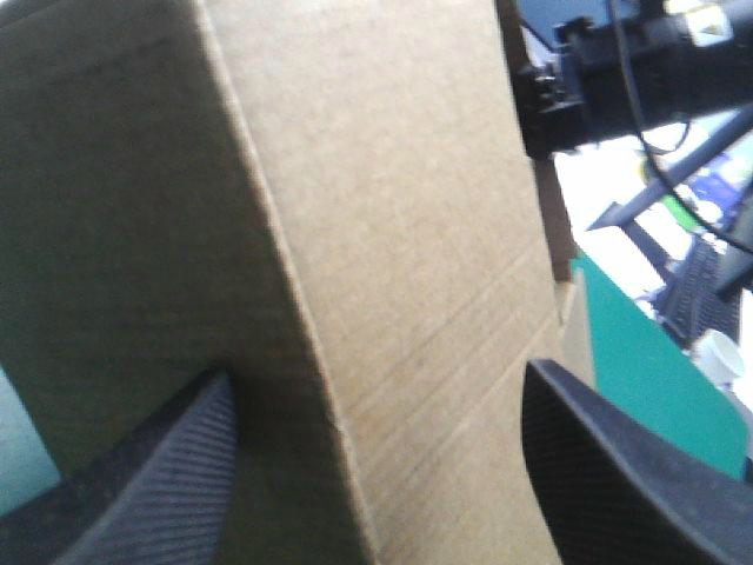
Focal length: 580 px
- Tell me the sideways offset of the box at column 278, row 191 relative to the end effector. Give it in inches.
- Roughly 0.7in to the left.
